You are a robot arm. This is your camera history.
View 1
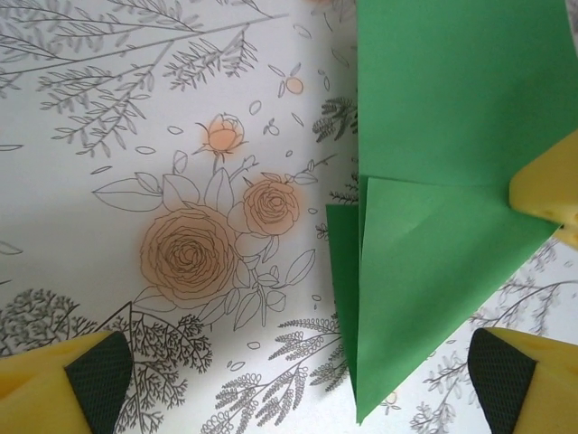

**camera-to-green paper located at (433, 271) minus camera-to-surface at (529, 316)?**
-5.7 cm

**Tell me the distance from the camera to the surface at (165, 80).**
15.7 cm

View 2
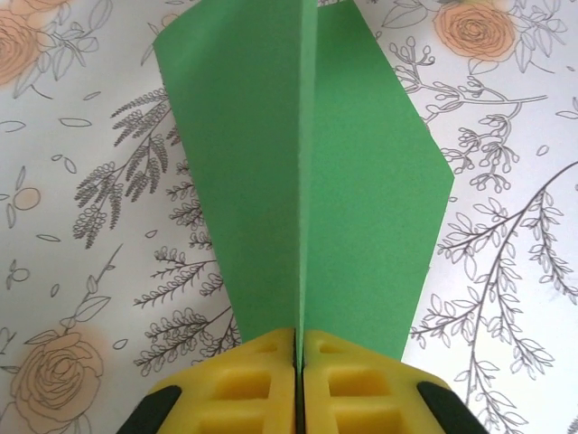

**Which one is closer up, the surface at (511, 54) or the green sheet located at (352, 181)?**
The green sheet located at (352, 181)

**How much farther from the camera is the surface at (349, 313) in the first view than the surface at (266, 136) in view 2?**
2.4 cm

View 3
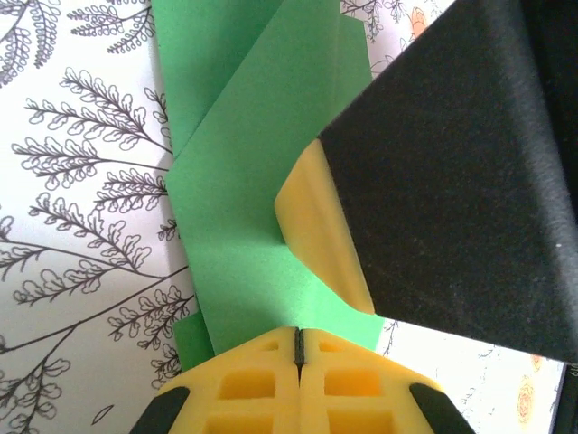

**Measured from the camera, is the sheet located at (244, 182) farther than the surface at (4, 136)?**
Yes

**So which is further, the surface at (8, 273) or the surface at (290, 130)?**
The surface at (290, 130)

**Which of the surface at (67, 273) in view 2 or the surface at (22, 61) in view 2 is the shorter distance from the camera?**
The surface at (67, 273) in view 2

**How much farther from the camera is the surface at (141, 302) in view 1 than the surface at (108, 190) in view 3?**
5.4 cm

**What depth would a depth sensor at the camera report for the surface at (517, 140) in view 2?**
14.7 cm

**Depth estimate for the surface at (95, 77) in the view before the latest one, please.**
14.8 cm

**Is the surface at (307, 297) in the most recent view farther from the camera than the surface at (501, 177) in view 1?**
No

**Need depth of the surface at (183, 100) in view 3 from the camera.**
9.5 cm

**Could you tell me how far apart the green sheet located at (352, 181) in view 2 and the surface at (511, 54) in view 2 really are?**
10.5 cm

